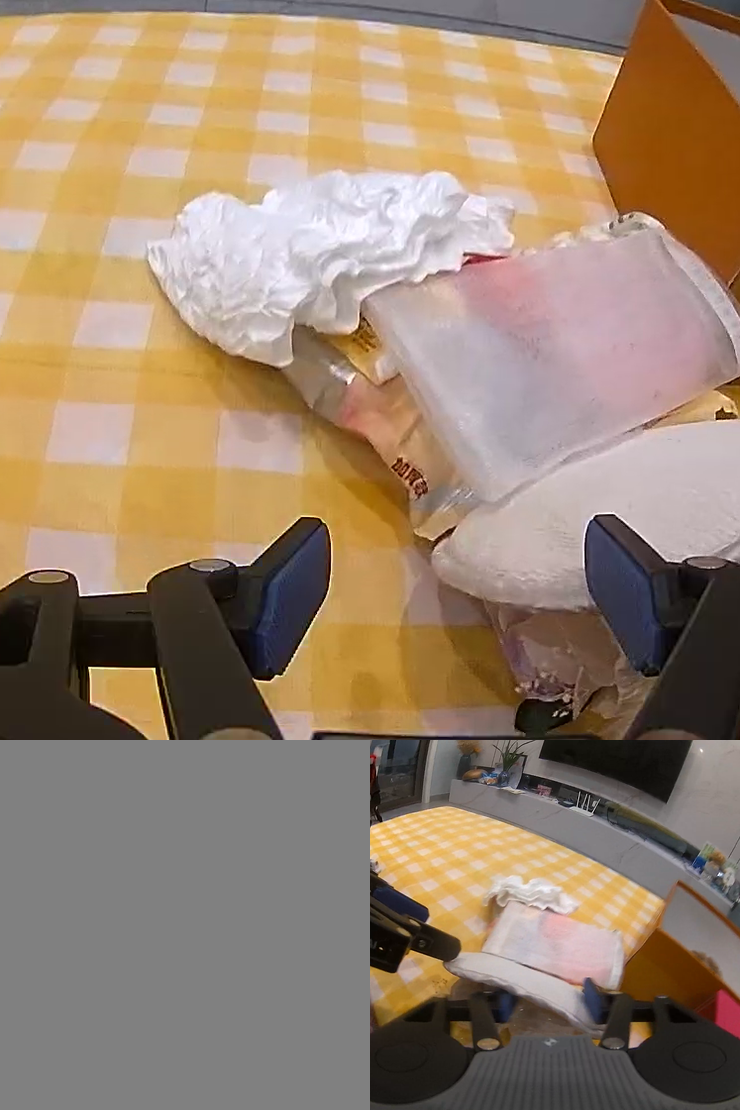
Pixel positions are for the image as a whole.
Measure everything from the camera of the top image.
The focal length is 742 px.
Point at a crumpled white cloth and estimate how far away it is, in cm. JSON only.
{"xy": [325, 256], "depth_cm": 24.5}
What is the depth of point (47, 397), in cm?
24.9
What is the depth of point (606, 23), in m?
1.763
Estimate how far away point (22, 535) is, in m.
0.211
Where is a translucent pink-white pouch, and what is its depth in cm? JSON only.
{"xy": [553, 350], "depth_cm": 26.8}
